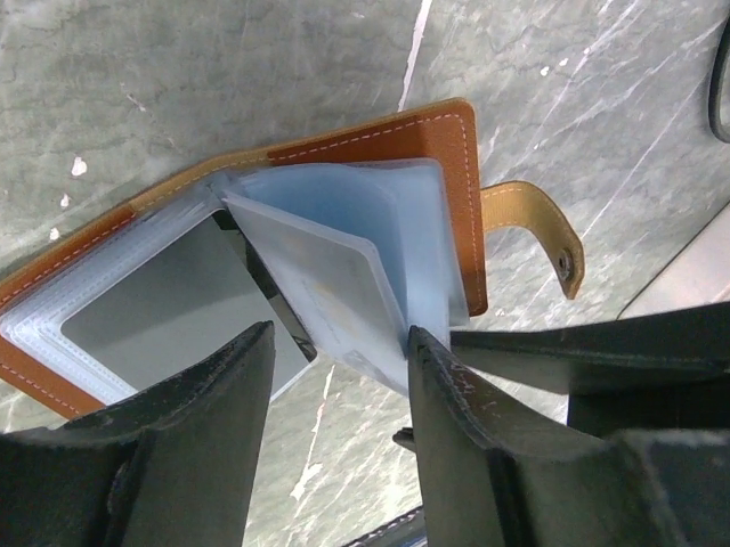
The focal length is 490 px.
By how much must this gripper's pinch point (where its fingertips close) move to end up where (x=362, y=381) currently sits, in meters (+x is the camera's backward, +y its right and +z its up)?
(-0.110, 0.006, -0.038)

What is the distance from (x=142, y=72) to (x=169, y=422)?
0.297 ft

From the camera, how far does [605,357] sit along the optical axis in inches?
6.20

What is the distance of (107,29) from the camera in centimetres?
11.2

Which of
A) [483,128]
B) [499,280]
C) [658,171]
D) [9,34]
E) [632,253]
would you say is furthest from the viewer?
[632,253]

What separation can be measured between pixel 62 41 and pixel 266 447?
197 millimetres

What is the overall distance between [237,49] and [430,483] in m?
0.12

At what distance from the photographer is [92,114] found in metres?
0.12

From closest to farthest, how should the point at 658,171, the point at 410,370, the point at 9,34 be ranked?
the point at 9,34, the point at 410,370, the point at 658,171

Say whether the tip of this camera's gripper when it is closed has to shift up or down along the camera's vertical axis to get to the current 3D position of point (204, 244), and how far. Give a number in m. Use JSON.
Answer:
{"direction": "up", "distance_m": 0.027}

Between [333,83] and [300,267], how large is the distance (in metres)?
0.06

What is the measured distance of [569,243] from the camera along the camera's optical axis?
20.2 centimetres

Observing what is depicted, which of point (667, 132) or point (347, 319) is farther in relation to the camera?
point (667, 132)

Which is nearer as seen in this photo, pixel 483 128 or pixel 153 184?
pixel 153 184

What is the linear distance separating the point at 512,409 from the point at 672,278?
1.311 feet

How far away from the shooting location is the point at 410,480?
1.244 feet

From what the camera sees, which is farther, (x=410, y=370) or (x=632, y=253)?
(x=632, y=253)

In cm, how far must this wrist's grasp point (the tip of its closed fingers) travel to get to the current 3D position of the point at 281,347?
4.8

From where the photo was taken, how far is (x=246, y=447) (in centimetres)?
11.4

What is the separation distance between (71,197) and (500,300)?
0.23 meters

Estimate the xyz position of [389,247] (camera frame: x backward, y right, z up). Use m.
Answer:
(-0.137, 0.007, 0.007)

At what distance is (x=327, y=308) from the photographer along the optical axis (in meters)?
0.15

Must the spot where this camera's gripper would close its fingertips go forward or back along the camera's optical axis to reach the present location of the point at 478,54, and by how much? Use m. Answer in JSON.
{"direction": "forward", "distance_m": 0.027}

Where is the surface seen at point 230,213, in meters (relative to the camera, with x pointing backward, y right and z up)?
(-0.140, -0.038, 0.017)

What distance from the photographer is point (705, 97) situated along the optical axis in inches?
11.26

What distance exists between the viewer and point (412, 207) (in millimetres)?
139

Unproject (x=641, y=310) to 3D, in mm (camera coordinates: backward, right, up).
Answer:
(-413, 232, -31)
